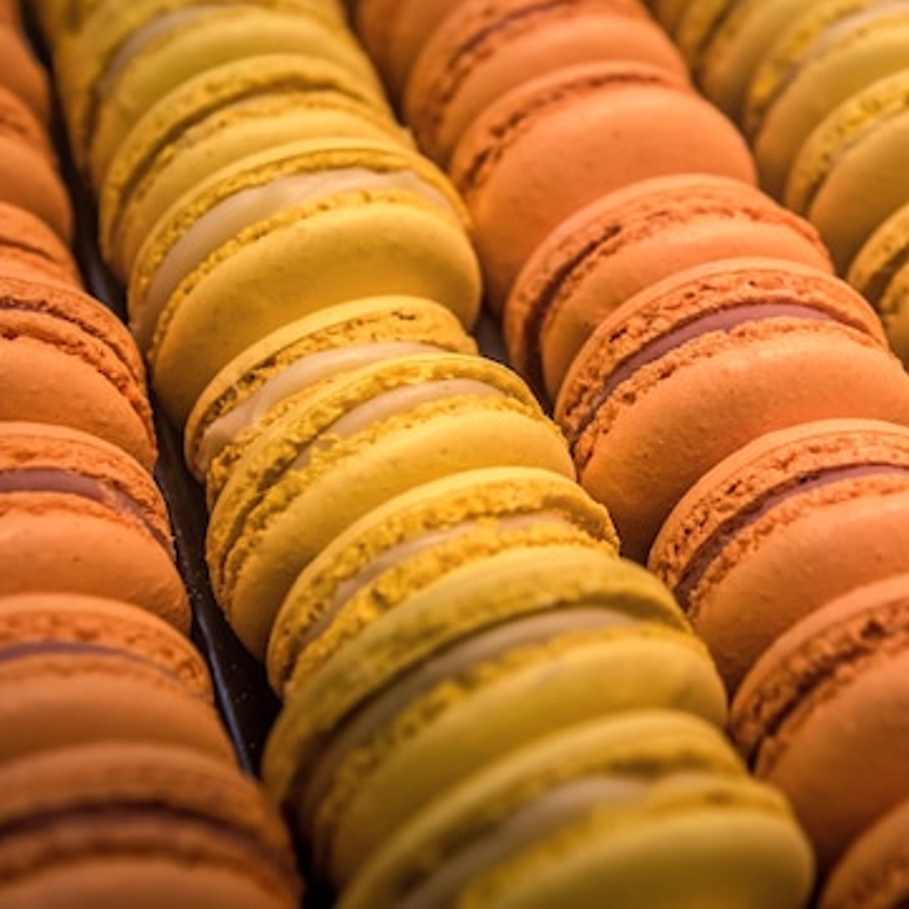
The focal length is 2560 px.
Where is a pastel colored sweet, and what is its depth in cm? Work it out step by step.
Position in the image: (474, 691)
Edges: (268, 786), (671, 600)
Size in pixels = sqrt((671 - 268)**2 + (786 - 600)**2) = 444 px
True size ~ 4.8 cm
Depth = focal length * true size / size in pixels = 2560 * 4.8 / 444 = 27.7 cm
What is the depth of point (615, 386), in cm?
32.3
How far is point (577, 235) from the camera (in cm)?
33.8
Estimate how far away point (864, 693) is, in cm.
28.0
